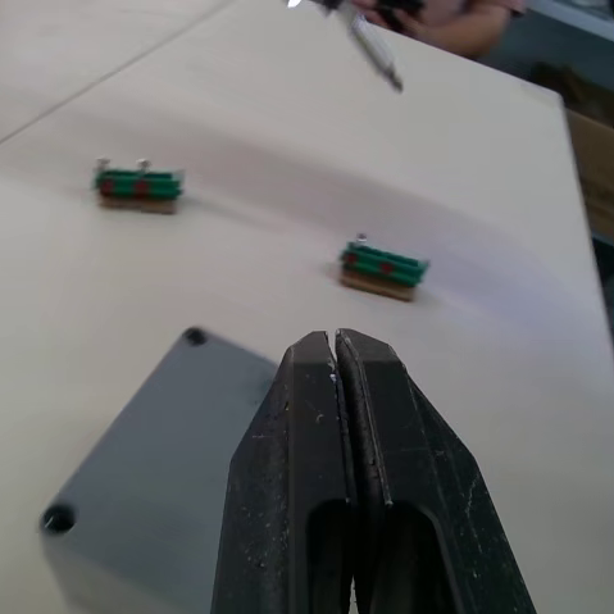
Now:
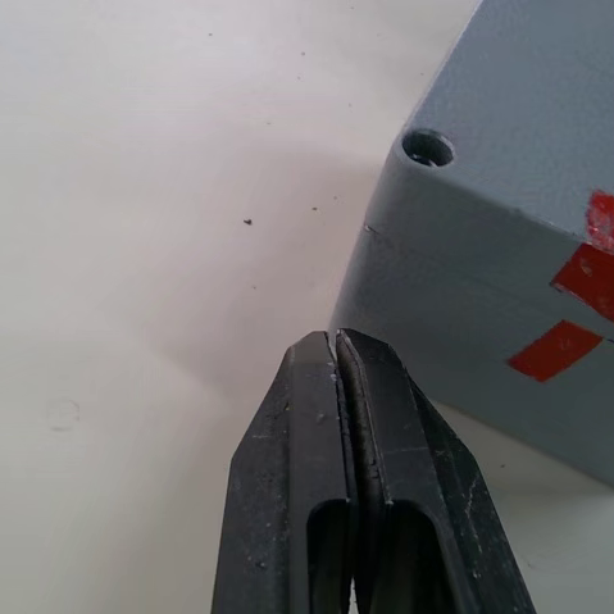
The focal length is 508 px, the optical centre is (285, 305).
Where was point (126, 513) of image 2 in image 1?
out of view
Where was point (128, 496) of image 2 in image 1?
out of view
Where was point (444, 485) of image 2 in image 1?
on the gripper
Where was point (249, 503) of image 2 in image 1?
on the gripper
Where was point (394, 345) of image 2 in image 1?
on the gripper
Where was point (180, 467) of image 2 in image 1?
out of view
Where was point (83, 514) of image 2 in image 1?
out of view
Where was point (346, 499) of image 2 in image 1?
on the gripper
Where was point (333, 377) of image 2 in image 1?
on the gripper
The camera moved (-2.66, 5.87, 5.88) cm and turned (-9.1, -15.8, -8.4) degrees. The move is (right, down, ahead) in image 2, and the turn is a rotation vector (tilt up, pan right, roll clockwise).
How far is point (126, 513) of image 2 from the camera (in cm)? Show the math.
In image 1: out of view, so can't triangulate
Estimated depth ≈ 9.4 cm
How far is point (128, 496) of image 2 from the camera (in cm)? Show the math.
In image 1: out of view, so can't triangulate
Estimated depth ≈ 9.6 cm
